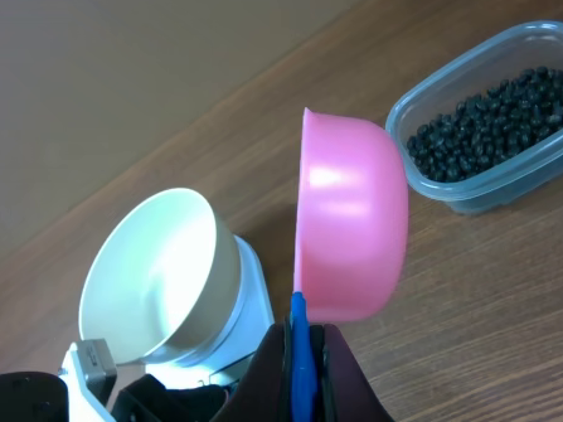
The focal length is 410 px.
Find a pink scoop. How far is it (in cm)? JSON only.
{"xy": [353, 187], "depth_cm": 9.9}
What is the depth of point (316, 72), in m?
0.556
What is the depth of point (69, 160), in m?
0.648
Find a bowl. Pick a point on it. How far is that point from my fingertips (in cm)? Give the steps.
Where the fingertips would meet: at (304, 344), depth ≈ 9.5 cm
Bowl: at (545, 43), depth ≈ 31.8 cm
Ahead = object depth - fingertip depth = 31.8 - 9.5 = 22.3 cm
Right of the fingertips ≈ 18.9 cm
Down from the fingertips ≈ -15.4 cm
Distance = sqrt(ahead^2 + right^2 + down^2) = sqrt(22.3^2 + 18.9^2 + (-15.4)^2) = 33.0 cm
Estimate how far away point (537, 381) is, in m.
0.268
